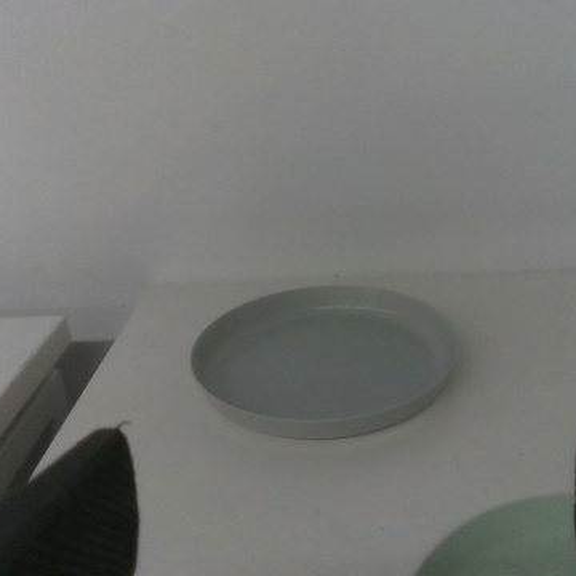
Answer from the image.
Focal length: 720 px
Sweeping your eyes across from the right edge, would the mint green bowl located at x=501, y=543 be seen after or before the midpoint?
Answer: Before
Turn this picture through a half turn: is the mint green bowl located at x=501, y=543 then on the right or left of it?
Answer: Left
